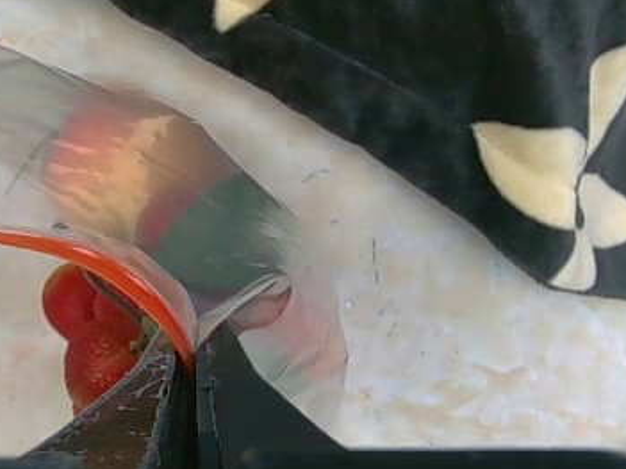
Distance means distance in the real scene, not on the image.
The distance of pixel <311, 134> from pixel <518, 259> is about 5.1 inches.
The distance of pixel <9, 270> from pixel <568, 34> is about 11.1 inches.
The distance of pixel <327, 93> from pixel <31, 439> is about 8.7 inches.
Comparing pixel <327, 93> with pixel <311, 134>, the nearer to the camera is pixel <327, 93>.
Ranking pixel <9, 270> and pixel <568, 34> by depth, the farther comes out as pixel <9, 270>.
Pixel <31, 439> appears at a camera distance of 13.0 inches.
From the lens, pixel <601, 434> is about 14.8 inches away.
